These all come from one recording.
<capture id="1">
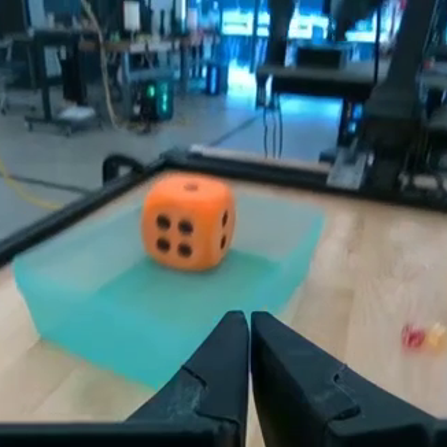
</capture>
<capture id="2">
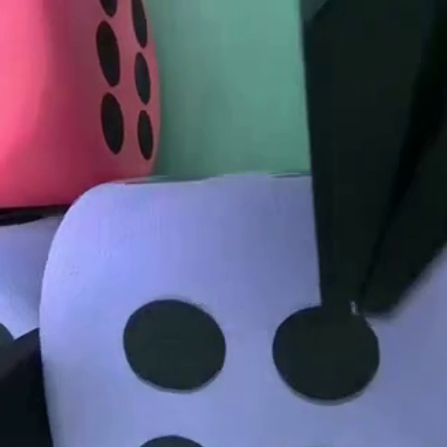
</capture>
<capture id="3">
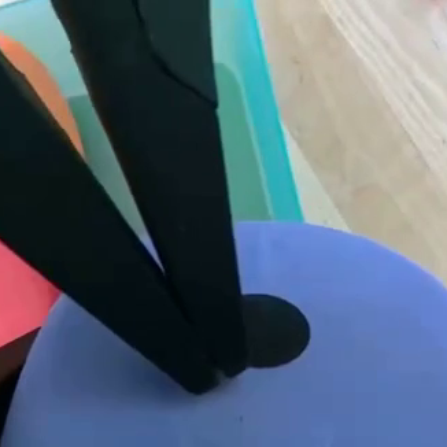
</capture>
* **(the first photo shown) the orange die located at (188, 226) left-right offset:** 28 mm to the left
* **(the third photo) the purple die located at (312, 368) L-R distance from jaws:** 8 mm to the right
